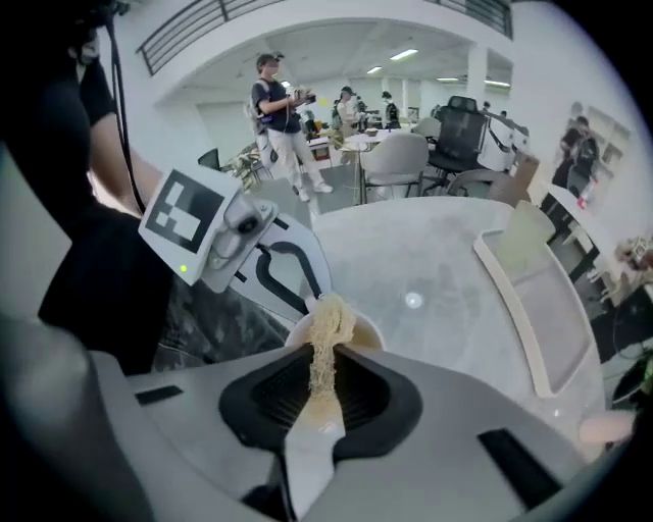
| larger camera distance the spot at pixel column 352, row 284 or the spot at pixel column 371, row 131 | spot at pixel column 371, row 131 |
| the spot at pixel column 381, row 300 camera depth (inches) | 8.5 |
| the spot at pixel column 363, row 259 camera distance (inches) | 10.4 |
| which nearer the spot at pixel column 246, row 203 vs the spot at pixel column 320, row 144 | spot at pixel column 246, row 203 |
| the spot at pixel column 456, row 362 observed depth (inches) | 5.7 |
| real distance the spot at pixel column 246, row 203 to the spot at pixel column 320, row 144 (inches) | 98.2 |
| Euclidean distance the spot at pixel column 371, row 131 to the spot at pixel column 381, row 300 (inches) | 59.5 |
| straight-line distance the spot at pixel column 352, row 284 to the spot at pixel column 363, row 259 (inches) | 2.1 |
